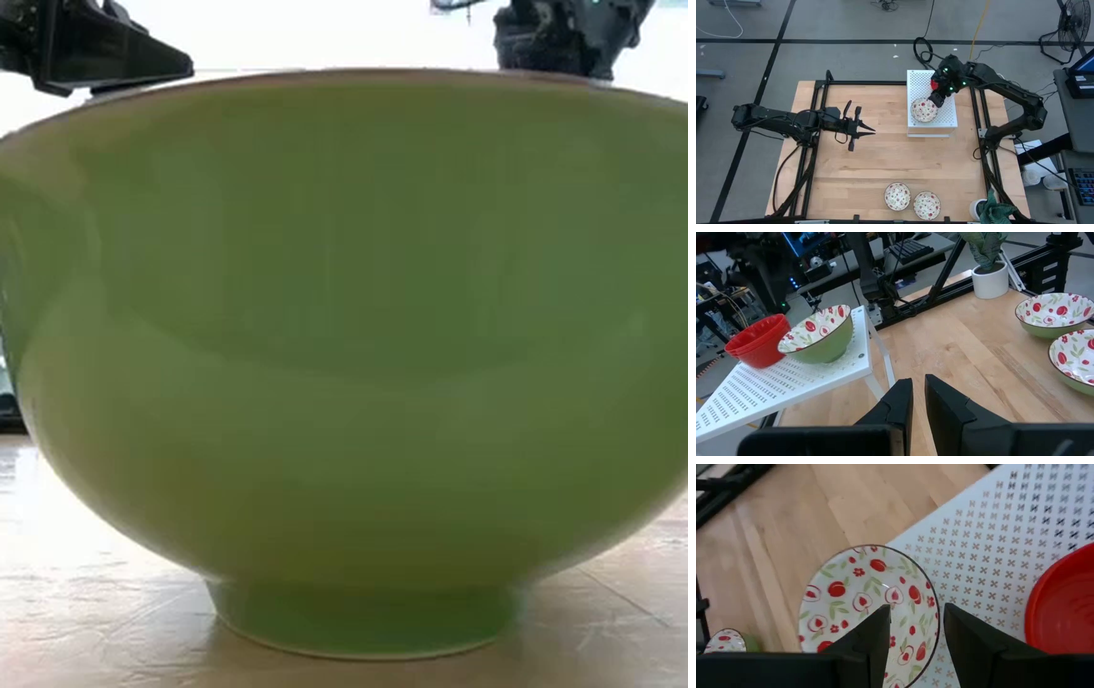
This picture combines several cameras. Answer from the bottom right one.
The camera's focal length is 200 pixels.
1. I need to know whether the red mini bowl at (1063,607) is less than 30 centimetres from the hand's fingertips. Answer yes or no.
yes
